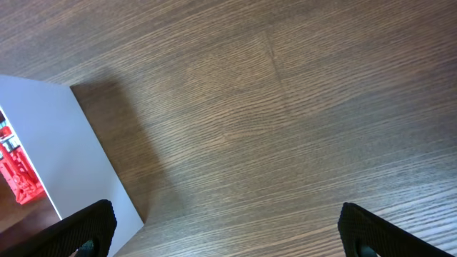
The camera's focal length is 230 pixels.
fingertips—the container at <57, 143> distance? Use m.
0.207 metres
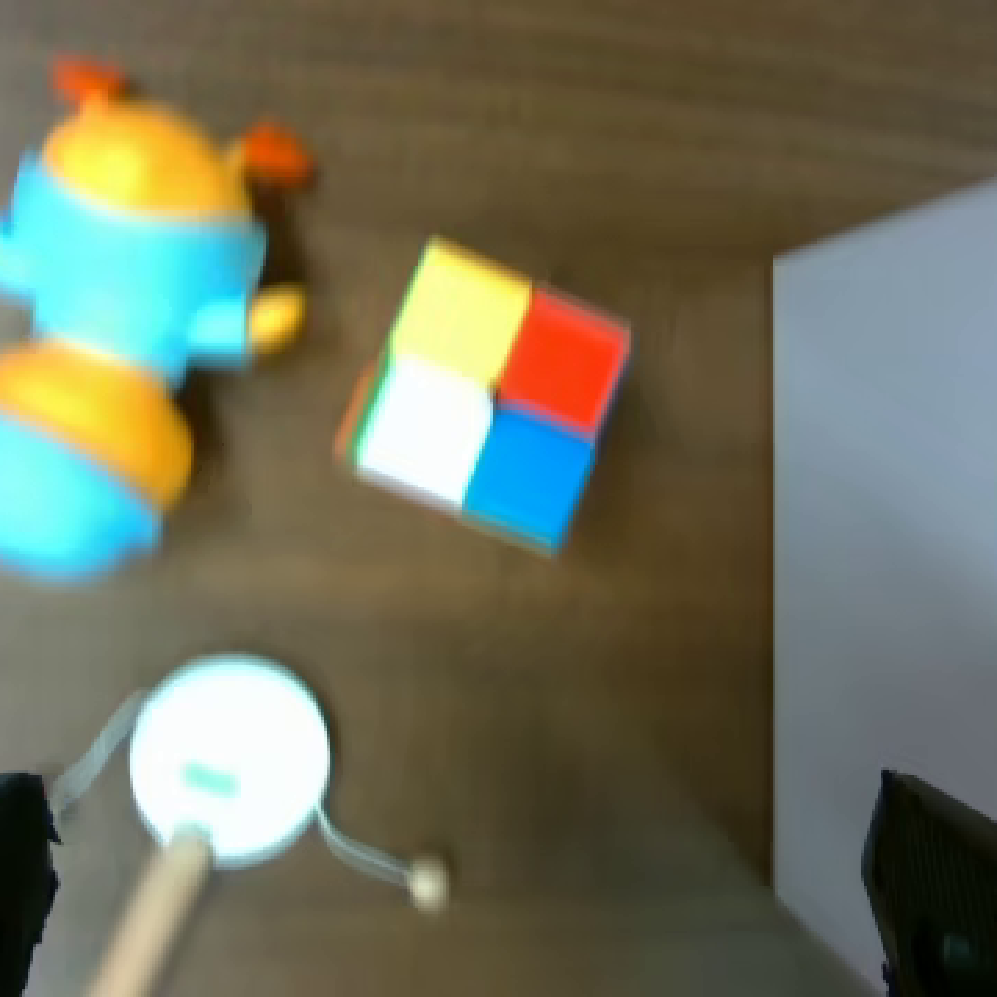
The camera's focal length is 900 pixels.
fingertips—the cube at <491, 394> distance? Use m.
0.114 metres
